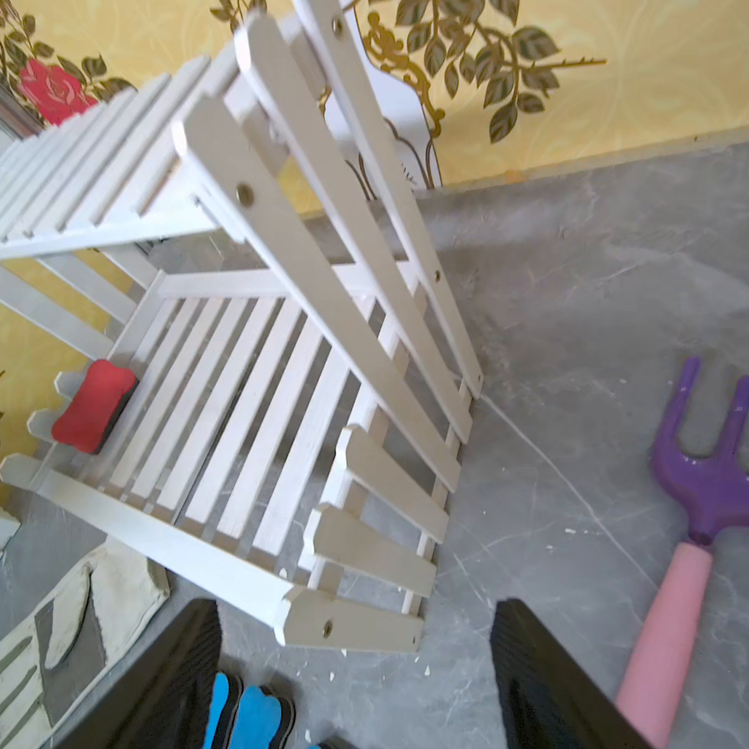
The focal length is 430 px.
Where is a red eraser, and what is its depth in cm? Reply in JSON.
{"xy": [85, 425], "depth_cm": 34.2}
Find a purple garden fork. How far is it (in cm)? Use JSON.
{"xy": [722, 498], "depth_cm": 25.9}
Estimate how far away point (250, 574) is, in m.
0.22
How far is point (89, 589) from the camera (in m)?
0.46
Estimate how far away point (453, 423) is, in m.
0.33
